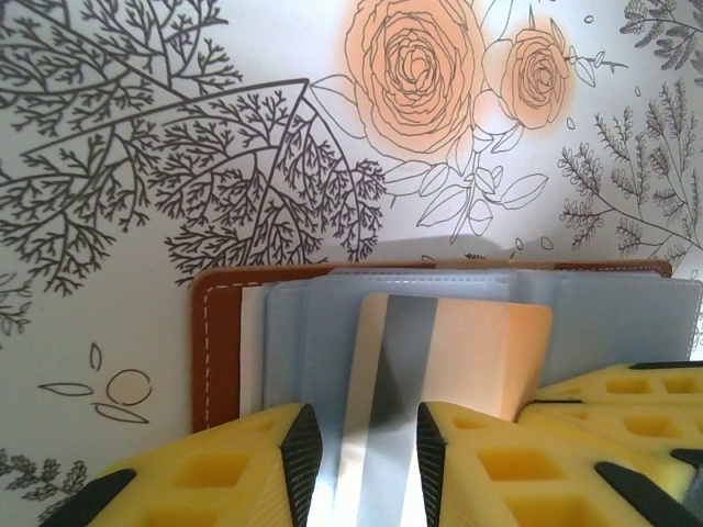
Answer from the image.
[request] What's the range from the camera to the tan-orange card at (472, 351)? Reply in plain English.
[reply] 10.4cm or so.
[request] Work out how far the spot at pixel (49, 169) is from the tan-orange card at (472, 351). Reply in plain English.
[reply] Around 9.3cm, point to point.
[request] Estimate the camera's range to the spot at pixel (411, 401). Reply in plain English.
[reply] Looks like 9.9cm.
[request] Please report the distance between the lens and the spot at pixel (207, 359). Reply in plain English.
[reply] Around 8.4cm.
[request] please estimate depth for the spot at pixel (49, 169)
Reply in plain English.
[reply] Depth: 6.7cm.
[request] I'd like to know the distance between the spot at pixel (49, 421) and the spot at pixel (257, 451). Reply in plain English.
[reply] Just about 3.7cm.
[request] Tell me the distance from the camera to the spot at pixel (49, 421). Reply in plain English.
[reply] About 7.3cm from the camera.
